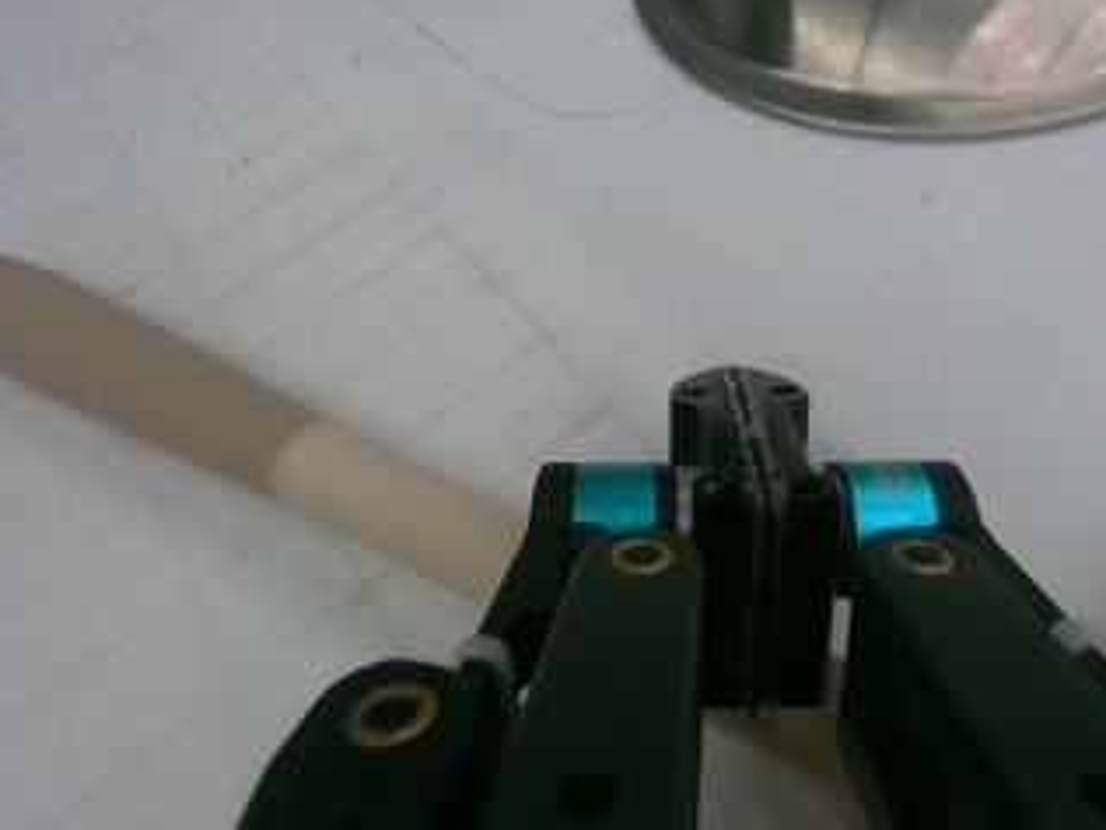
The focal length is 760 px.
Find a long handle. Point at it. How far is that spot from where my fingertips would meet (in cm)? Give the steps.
Where the fingertips would meet: pixel (714, 453), depth ≈ 11.2 cm
Long handle: pixel (33, 323), depth ≈ 12.9 cm
Ahead = object depth − fingertip depth = 12.9 − 11.2 = 1.7 cm
Right of the fingertips ≈ -11.5 cm
Down from the fingertips ≈ -2.1 cm
Total distance = √(ahead² + right² + down²) = √(1.7² + (-11.5)² + (-2.1)²) = 11.8 cm
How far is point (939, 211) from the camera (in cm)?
13.5
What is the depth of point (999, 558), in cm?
7.4
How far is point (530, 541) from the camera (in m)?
0.08
